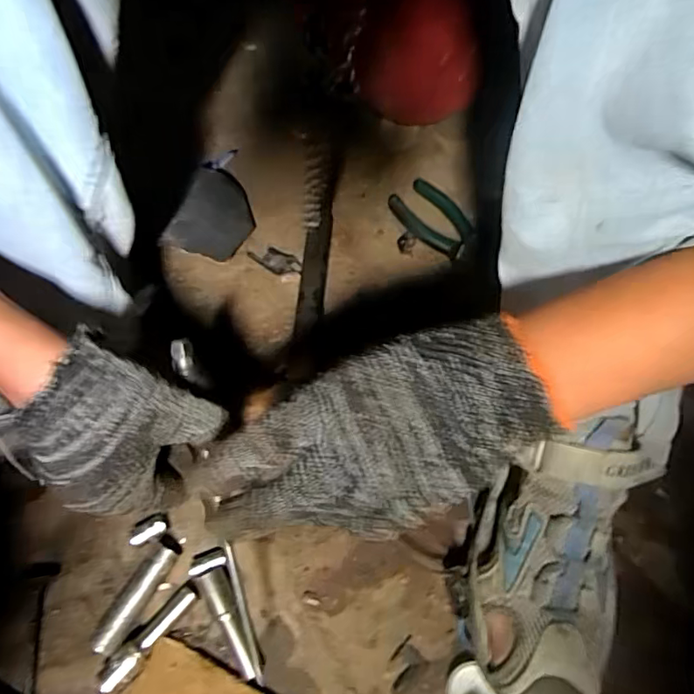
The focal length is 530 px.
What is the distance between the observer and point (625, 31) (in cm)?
17.1

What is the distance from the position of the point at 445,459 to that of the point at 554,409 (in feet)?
0.175

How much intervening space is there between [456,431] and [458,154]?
1.555ft

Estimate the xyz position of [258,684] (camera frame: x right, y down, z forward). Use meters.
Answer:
(-0.061, 0.232, 0.364)

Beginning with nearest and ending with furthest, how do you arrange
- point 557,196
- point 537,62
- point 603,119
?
point 537,62, point 603,119, point 557,196

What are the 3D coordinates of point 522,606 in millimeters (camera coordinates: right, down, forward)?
(109, 161, 329)

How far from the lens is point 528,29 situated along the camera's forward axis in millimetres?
213

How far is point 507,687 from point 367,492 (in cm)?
18.2

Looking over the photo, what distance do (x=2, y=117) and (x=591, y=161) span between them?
26.2cm

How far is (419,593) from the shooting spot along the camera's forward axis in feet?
1.298

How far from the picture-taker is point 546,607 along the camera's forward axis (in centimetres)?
33.2

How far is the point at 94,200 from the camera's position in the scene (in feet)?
1.065

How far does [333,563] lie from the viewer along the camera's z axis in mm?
410

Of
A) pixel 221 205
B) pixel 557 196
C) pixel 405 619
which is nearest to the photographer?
pixel 557 196

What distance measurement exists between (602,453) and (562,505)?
0.042 meters

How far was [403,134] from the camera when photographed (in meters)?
0.617

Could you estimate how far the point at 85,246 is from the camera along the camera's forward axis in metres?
0.322

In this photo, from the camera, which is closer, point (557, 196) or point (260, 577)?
point (557, 196)

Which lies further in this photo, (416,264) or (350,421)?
(416,264)

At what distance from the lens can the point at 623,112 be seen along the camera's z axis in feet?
0.621

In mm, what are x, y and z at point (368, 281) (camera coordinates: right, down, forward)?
(22, -67, 539)

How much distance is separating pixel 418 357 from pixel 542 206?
0.088 m

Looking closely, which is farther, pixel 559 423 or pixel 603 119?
pixel 559 423
